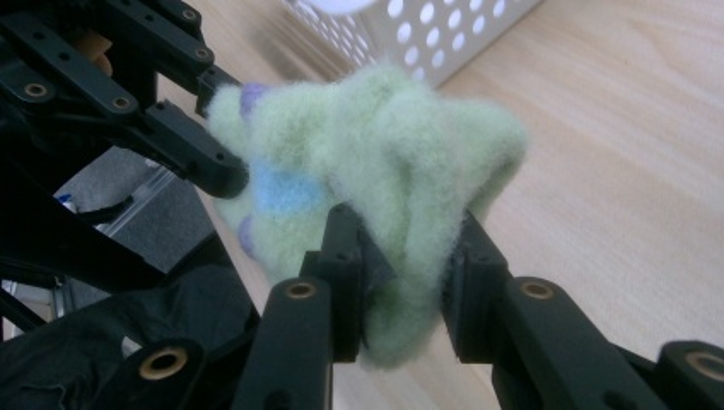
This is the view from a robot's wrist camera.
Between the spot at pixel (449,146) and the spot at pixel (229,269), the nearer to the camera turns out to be the spot at pixel (449,146).
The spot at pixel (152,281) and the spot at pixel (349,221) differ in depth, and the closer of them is the spot at pixel (349,221).
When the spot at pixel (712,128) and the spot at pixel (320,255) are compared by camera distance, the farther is the spot at pixel (712,128).
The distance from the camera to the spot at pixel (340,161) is 9 centimetres.
